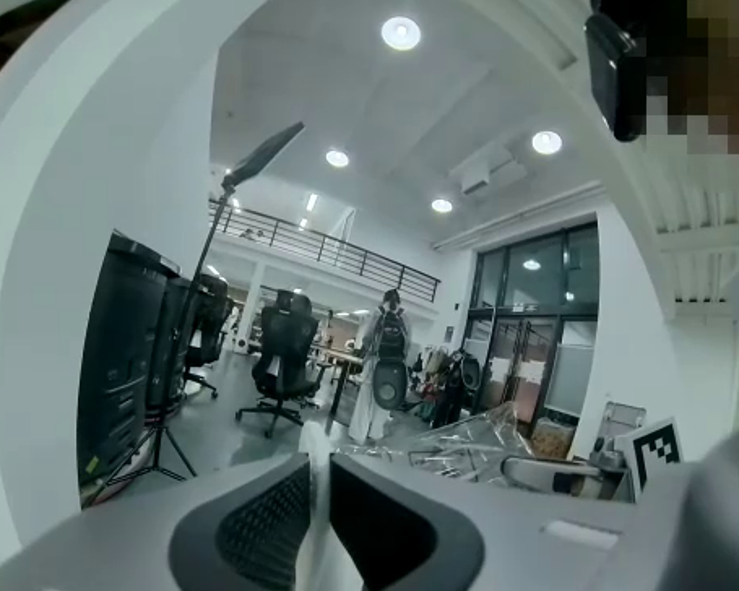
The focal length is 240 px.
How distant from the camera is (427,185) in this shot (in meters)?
6.583

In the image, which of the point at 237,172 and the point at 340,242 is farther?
the point at 340,242

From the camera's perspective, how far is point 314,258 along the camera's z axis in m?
6.523

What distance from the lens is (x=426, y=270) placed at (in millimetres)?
7988

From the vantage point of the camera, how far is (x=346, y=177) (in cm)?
679.0

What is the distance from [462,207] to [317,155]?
416.4 centimetres

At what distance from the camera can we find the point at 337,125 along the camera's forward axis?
532.0 centimetres

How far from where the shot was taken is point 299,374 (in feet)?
5.788

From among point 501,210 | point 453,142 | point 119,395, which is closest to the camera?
point 119,395

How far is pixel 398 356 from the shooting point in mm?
2378

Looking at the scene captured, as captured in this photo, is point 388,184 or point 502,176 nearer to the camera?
point 502,176

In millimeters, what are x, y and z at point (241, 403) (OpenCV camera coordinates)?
(-1269, 1082, 2073)

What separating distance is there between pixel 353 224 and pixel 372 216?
0.731m

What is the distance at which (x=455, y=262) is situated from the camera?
7.711 m

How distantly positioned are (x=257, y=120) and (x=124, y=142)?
6707 mm

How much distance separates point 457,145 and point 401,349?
202.41 inches

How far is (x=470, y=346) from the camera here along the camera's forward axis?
6.426 meters

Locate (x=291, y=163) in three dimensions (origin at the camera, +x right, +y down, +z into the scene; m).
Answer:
(-2.035, -3.811, 6.393)

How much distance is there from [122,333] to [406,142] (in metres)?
6.441

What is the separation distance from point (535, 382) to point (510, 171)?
4.522m

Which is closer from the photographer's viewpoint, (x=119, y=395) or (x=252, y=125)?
(x=119, y=395)

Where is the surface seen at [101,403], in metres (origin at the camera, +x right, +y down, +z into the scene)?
(-0.886, 0.340, 0.463)

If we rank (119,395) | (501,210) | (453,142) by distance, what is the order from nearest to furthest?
(119,395), (453,142), (501,210)
